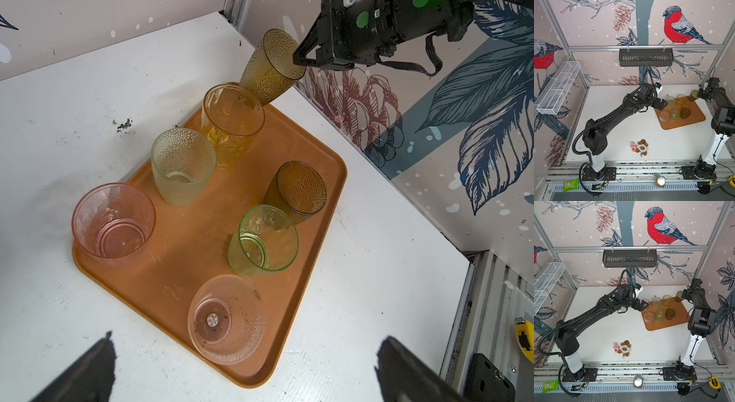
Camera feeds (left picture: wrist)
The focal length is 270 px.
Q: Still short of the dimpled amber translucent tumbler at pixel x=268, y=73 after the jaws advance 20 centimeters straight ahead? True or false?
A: True.
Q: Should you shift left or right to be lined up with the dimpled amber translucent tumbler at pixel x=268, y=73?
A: right
